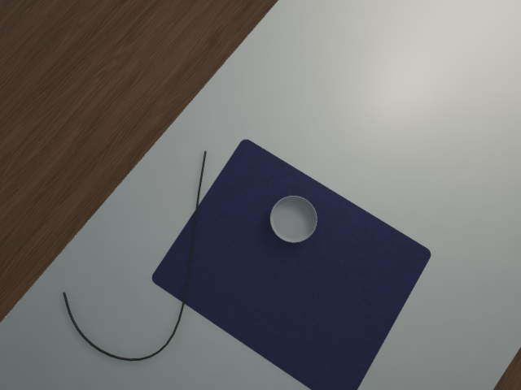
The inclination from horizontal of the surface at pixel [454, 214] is 0 deg.
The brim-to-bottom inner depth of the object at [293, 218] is 1.9 cm.
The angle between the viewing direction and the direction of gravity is 8 deg.
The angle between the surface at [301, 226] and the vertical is 90 deg.
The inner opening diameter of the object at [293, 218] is 8.7 cm.
